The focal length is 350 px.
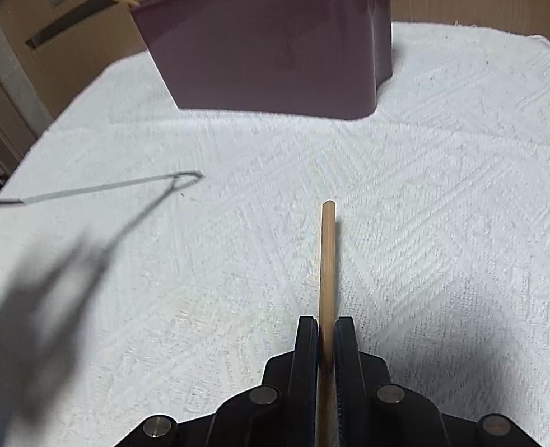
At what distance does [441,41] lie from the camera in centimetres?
26.6

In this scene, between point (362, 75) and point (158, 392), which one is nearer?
point (158, 392)

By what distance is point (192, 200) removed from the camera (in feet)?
0.68

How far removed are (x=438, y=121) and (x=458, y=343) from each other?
0.469ft

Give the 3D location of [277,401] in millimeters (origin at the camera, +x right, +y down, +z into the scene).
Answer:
(0, 42, 74)

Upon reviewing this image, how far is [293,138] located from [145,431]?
7.46 inches

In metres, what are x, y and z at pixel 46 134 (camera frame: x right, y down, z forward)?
(-0.311, -0.120, 0.378)

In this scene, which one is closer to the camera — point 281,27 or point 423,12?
point 281,27

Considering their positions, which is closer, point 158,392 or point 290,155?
point 158,392

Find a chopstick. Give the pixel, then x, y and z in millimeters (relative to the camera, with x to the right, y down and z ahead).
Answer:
[327,262], at (23, 17, 147)

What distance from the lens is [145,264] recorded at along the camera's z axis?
0.614 ft

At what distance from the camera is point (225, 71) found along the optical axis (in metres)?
0.23

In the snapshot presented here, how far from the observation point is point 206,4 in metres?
0.19

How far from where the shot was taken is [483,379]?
10.4cm

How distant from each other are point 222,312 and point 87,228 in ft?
0.45

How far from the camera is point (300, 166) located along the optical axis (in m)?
0.20

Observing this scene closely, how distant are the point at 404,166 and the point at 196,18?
0.17 meters

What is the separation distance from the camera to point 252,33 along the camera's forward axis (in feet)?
0.64
